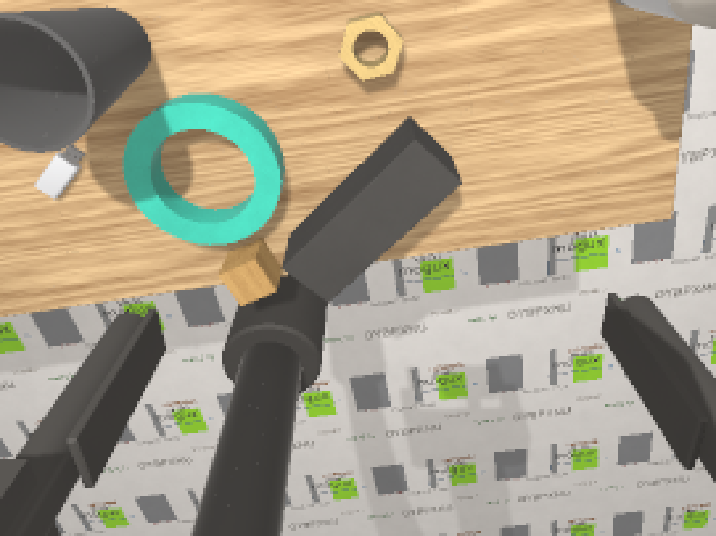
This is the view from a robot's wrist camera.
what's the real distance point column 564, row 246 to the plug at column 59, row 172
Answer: Roughly 117.4 centimetres.
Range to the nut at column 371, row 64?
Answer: Somewhere near 35.6 centimetres.
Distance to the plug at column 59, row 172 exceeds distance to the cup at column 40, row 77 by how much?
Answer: It's 8.5 centimetres farther away.
